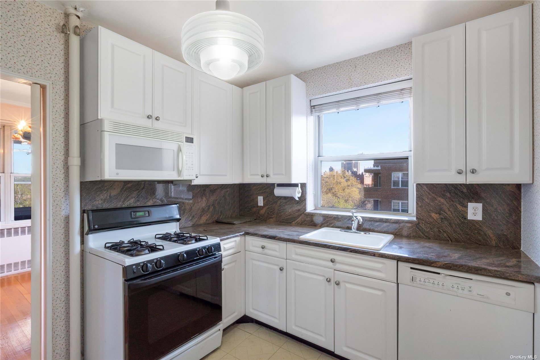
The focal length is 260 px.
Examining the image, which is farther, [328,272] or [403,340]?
[328,272]

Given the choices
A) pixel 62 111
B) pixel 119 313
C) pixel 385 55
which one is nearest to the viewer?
pixel 119 313

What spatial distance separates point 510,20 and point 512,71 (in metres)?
0.30

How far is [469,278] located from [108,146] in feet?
7.39

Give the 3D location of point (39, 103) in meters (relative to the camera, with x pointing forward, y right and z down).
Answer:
(1.73, -1.53, -0.51)

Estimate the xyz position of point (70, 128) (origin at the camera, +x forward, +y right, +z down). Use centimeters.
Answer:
(175, -133, -35)

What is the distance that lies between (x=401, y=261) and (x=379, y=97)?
149cm

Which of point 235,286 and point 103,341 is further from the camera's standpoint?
point 235,286

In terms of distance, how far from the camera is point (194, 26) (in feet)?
3.75

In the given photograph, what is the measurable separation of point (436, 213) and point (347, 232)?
70 centimetres

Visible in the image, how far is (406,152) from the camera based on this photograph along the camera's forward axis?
228 centimetres

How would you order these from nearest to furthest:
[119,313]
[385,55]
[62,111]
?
1. [119,313]
2. [62,111]
3. [385,55]

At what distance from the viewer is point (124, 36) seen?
2.12 m

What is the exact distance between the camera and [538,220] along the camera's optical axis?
4.66 ft

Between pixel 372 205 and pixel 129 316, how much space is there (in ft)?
6.87

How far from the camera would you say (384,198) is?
2402mm

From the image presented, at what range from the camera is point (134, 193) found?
2.18 meters

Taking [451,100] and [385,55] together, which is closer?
[451,100]

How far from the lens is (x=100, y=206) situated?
1962 millimetres

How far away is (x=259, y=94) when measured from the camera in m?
2.70

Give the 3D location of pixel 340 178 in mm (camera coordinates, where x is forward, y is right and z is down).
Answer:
(2674, 720, -19)

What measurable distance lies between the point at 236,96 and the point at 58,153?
162 centimetres

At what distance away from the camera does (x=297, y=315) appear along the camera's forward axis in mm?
2074
